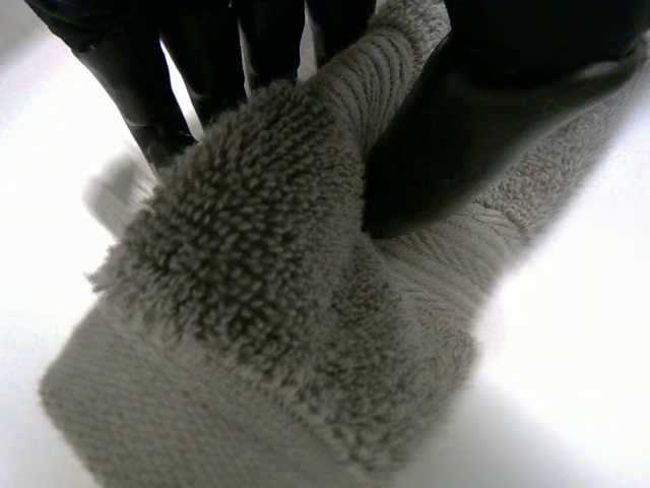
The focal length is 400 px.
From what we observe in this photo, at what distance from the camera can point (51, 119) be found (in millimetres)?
367

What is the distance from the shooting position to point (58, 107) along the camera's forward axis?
14.78 inches

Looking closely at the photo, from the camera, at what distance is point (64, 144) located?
0.33m

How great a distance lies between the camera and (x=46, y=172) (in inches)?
12.41

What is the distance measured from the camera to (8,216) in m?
0.29

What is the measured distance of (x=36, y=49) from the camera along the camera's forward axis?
0.48 m

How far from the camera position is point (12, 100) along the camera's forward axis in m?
0.42

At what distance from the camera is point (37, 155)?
0.34 m
